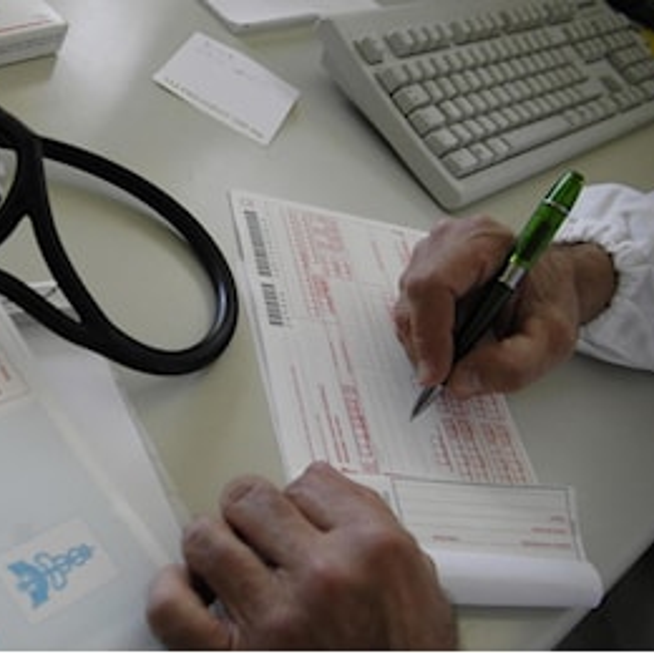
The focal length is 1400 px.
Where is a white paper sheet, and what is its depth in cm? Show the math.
Location: (373, 408)
Endpoints: (232, 192), (554, 604)
Size in the image = √((554 − 232)² + (604 − 192)²) = 523 px
Actual size ≈ 24.4 cm
Depth = focal length × actual size / size in the image = 1400 × 24.4 / 523 = 65.3 cm
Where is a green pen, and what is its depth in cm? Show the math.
Location: (511, 272)
Endpoints: (413, 418), (577, 174)
Size in the image = √((577 − 413)² + (418 − 174)²) = 294 px
Actual size ≈ 13.8 cm
Depth = focal length × actual size / size in the image = 1400 × 13.8 / 294 = 65.7 cm
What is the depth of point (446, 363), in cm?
65.5
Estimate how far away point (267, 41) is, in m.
0.863
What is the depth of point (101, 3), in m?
0.829
